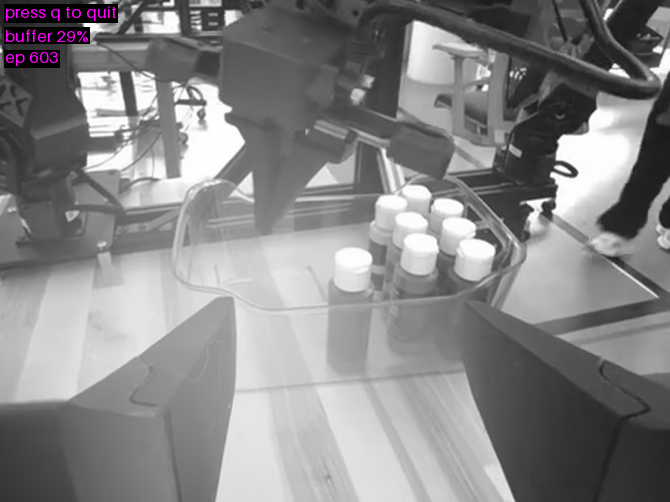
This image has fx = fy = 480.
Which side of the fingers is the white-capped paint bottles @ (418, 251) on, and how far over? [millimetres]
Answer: Estimate: 61 millimetres to the right.
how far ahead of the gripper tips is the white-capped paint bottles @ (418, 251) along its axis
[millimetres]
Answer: Roughly 233 millimetres.
